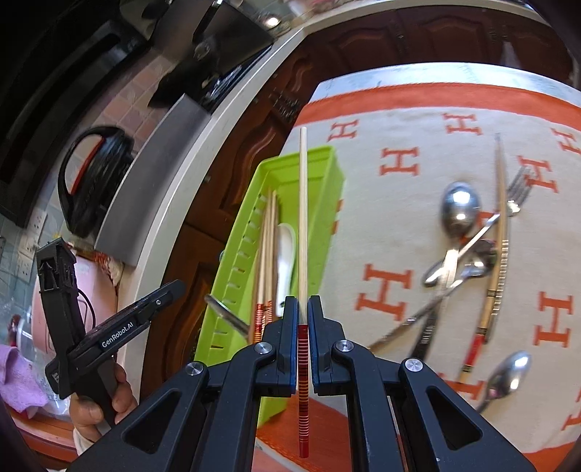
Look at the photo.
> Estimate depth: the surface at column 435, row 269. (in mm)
Roughly 168 mm.
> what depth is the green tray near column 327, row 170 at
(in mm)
Roughly 216 mm.
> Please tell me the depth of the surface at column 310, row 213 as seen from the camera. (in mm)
Roughly 268 mm.
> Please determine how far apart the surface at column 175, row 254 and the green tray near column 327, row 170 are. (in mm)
Roughly 296 mm.
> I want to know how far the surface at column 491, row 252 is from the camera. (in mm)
Roughly 131 mm.
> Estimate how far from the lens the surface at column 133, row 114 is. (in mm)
Roughly 580 mm.
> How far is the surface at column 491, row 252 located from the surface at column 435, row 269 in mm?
Roughly 54 mm.
